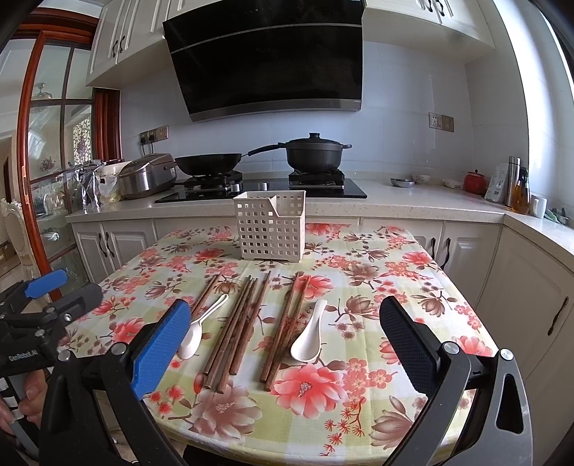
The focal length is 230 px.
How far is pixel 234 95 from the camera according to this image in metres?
0.968

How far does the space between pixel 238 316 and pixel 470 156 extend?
147.1cm

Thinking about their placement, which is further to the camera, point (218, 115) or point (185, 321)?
point (218, 115)

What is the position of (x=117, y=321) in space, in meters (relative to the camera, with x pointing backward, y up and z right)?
(-0.304, -0.160, -0.308)

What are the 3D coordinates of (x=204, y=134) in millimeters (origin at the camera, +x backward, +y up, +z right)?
(-1199, 585, -489)

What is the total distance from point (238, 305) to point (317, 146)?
0.635m

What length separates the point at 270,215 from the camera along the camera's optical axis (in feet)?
1.576

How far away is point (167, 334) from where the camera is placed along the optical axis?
83mm

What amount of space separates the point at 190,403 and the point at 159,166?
1.148m

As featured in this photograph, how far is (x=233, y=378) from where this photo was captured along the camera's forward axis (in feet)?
0.753

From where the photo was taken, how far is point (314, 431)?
16.1 cm

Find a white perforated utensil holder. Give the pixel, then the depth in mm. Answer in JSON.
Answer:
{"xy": [271, 226], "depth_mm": 488}

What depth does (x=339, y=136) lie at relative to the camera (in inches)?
43.58

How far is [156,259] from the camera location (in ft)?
1.796

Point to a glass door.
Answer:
(56, 141)

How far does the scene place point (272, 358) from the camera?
0.839 ft

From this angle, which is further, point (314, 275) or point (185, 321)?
point (314, 275)

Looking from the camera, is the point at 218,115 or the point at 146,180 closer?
the point at 146,180

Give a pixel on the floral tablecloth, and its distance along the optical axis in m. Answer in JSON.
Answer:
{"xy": [357, 361], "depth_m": 0.245}

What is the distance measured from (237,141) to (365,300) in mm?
1120
